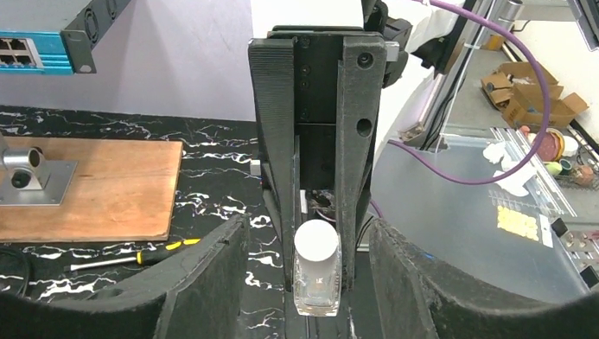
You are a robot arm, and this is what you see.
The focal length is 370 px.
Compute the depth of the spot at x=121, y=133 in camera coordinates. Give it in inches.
29.8 inches
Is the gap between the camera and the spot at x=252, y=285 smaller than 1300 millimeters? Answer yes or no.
yes
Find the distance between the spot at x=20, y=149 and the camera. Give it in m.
0.580 meters
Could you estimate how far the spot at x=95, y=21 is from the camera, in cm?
43.4 centimeters
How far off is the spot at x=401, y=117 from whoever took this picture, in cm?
54.0 centimeters
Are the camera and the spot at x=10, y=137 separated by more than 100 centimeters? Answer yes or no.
no
